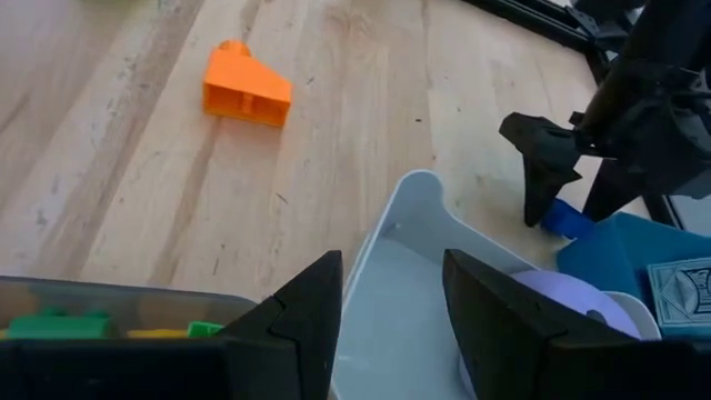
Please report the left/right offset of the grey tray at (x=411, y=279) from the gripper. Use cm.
3.0 centimetres right

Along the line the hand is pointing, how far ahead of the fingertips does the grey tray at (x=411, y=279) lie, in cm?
13.8 centimetres

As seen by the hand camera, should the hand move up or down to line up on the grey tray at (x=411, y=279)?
Down

